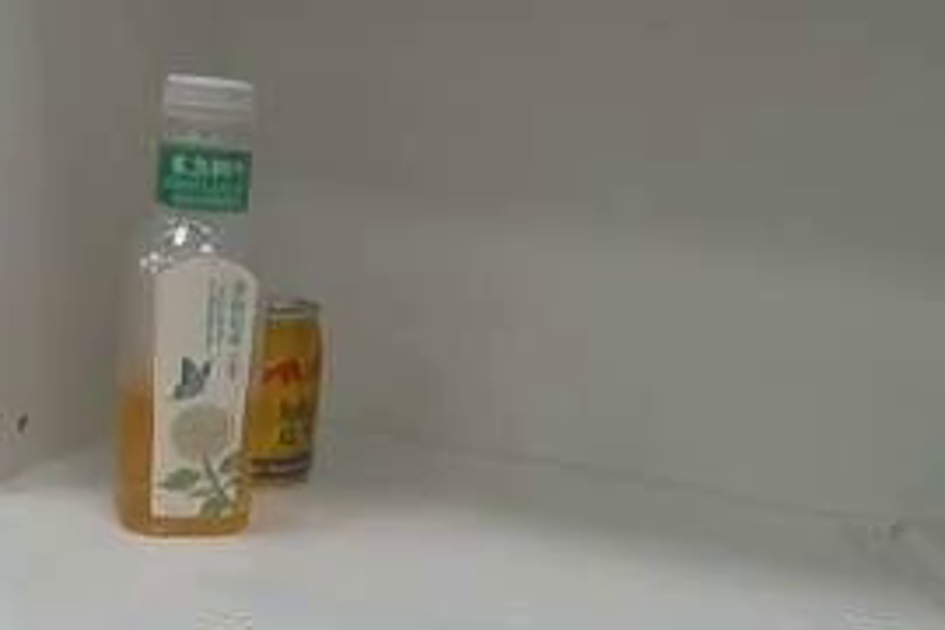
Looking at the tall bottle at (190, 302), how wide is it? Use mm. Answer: approximately 56 mm
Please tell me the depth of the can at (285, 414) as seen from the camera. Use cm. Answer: approximately 69.6 cm
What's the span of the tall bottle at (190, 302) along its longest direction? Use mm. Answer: approximately 201 mm
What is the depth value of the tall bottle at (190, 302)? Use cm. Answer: approximately 59.6 cm
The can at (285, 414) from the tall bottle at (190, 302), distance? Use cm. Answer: approximately 11.7 cm
